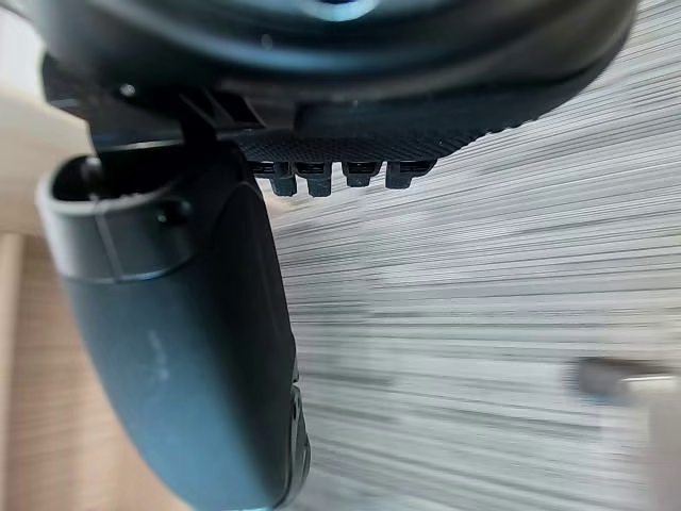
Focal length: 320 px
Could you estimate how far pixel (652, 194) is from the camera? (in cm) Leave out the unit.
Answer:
44.5
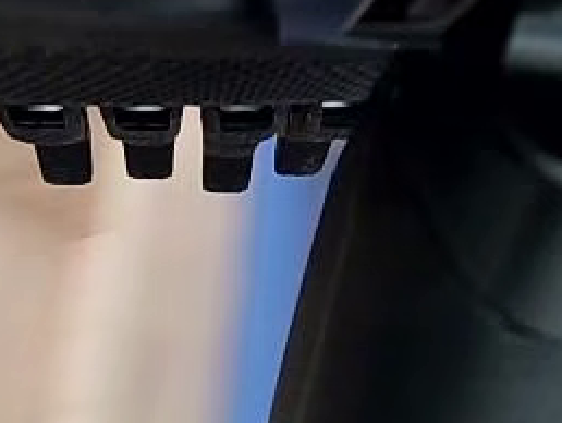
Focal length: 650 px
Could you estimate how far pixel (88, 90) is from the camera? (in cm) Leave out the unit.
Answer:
8.2
